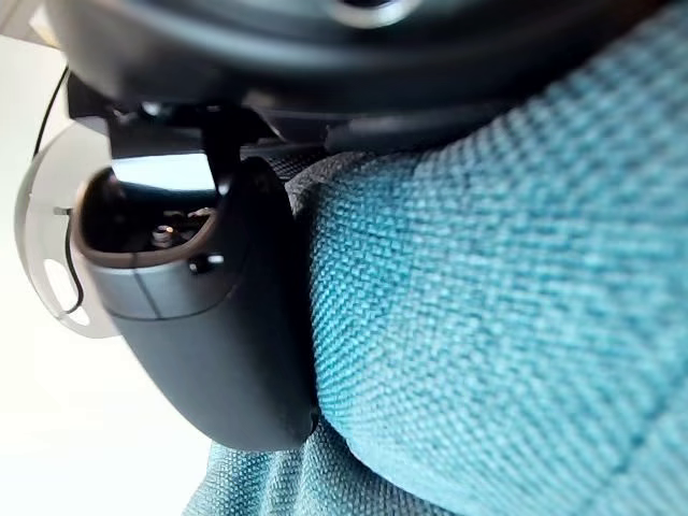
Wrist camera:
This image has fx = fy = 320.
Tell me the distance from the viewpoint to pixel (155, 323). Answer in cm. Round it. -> 6cm
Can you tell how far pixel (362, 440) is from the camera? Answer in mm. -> 68mm
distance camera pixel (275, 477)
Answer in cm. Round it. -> 9cm
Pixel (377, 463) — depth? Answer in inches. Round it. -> 3in
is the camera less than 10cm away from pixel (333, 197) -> yep
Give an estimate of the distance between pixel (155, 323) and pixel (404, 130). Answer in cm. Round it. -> 6cm
